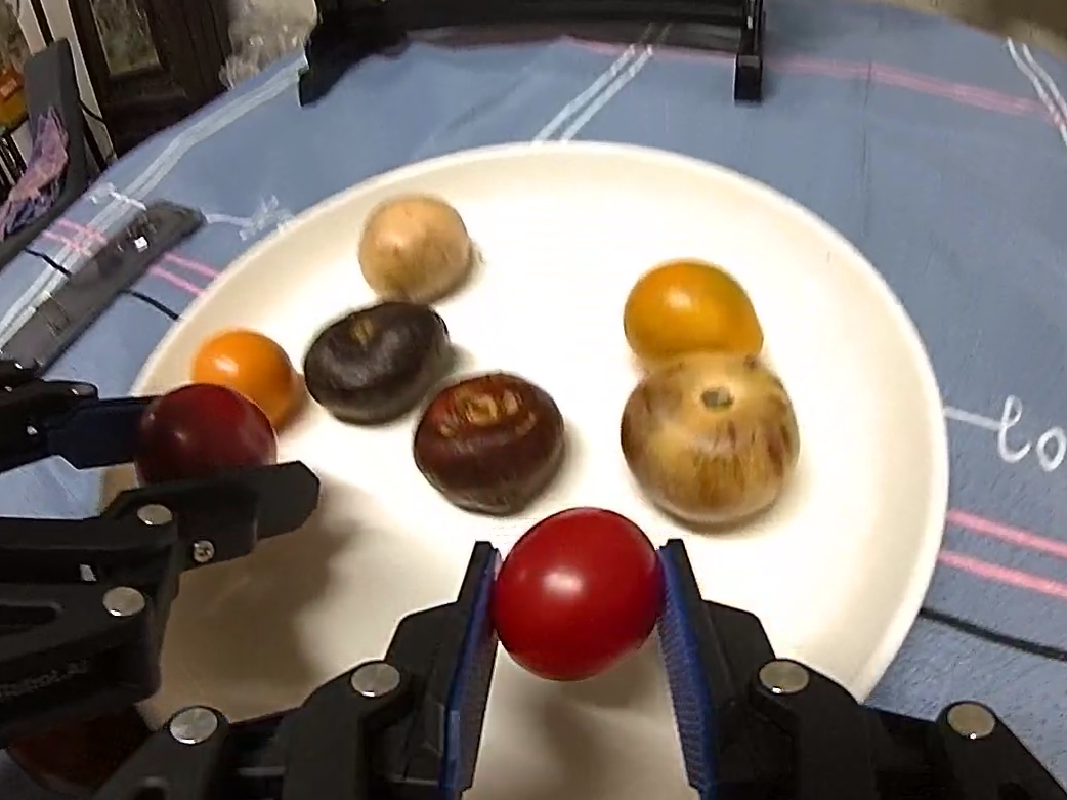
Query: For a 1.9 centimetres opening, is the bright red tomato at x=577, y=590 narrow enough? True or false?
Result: False
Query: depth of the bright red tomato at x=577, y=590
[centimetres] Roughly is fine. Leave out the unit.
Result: 10
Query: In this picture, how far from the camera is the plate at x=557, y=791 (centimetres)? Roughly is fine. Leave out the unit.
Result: 12
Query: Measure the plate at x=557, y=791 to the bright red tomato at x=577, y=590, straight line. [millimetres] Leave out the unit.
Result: 56
